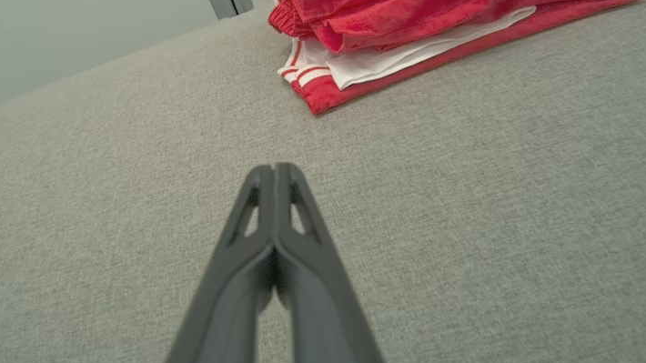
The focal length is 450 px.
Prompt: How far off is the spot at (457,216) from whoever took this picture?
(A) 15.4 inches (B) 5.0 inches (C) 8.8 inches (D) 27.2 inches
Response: (C) 8.8 inches

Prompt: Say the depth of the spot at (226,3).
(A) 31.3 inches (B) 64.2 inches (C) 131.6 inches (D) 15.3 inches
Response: (A) 31.3 inches

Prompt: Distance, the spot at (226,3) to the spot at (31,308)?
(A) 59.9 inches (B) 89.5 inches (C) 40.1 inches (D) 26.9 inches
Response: (D) 26.9 inches

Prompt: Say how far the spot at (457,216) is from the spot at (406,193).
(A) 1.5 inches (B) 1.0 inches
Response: (B) 1.0 inches

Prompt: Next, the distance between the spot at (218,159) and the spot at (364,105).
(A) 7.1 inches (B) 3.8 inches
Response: (B) 3.8 inches

